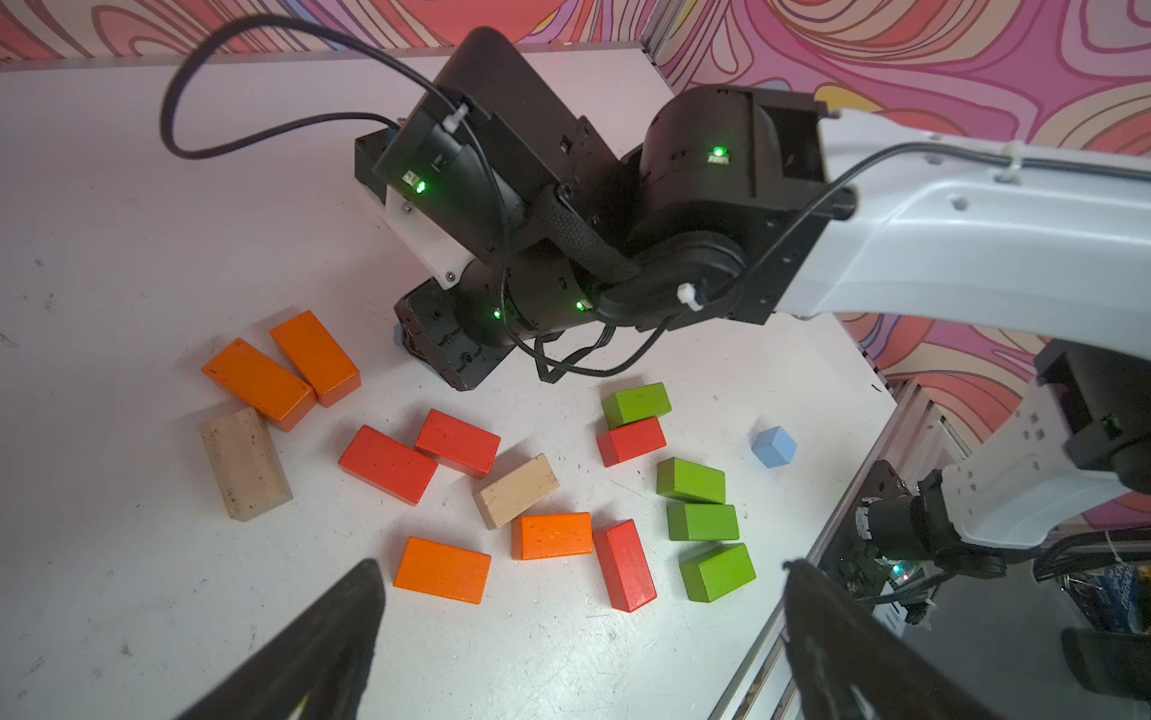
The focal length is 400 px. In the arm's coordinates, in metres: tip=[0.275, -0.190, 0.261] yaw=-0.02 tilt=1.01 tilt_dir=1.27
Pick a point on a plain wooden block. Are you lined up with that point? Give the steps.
Plain wooden block: pixel (237, 438)
Going straight down, the gripper lands at: (446, 578)
Offset right in the picture ≈ -0.140 m
Offset up in the picture ≈ 0.074 m
Picture right, in the arm's axes = (cos(yaw), sin(yaw)) = (cos(-0.02), sin(-0.02)) = (1.000, -0.020)
Picture up, in the arm's axes = (-sin(yaw), cos(yaw)) = (0.020, 1.000)
Move = offset right * picture right + offset up * picture up = -0.140 * (1.000, -0.020) + 0.074 * (0.020, 1.000) = (-0.139, 0.077) m
Goal = tip + move = (0.275, -0.190) + (-0.139, 0.077) = (0.136, -0.113) m
Length of the move = sqrt((-0.139)^2 + 0.077^2) = 0.159 m
Lined up (within 0.02 m)? 0.159 >= 0.02, so no
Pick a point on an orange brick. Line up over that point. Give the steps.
Orange brick: pixel (306, 341)
Going straight down, the gripper lands at: (446, 578)
Offset right in the picture ≈ -0.121 m
Offset up in the picture ≈ 0.145 m
Picture right, in the arm's axes = (cos(yaw), sin(yaw)) = (cos(-0.02), sin(-0.02)) = (1.000, -0.020)
Picture up, in the arm's axes = (-sin(yaw), cos(yaw)) = (0.020, 1.000)
Move = offset right * picture right + offset up * picture up = -0.121 * (1.000, -0.020) + 0.145 * (0.020, 1.000) = (-0.118, 0.147) m
Goal = tip + move = (0.275, -0.190) + (-0.118, 0.147) = (0.157, -0.043) m
Length of the move = sqrt((-0.118)^2 + 0.147^2) = 0.189 m
Already lined up (within 0.02 m)? 0.189 >= 0.02, so no
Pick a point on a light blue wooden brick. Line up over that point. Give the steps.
Light blue wooden brick: pixel (773, 446)
Going straight down, the gripper lands at: (446, 578)
Offset right in the picture ≈ 0.329 m
Offset up in the picture ≈ 0.120 m
Picture right, in the arm's axes = (cos(yaw), sin(yaw)) = (cos(-0.02), sin(-0.02)) = (1.000, -0.020)
Picture up, in the arm's axes = (-sin(yaw), cos(yaw)) = (0.020, 1.000)
Move = offset right * picture right + offset up * picture up = 0.329 * (1.000, -0.020) + 0.120 * (0.020, 1.000) = (0.331, 0.113) m
Goal = tip + move = (0.275, -0.190) + (0.331, 0.113) = (0.606, -0.077) m
Length of the move = sqrt(0.331^2 + 0.113^2) = 0.350 m
Already lined up (within 0.02 m)? 0.350 >= 0.02, so no
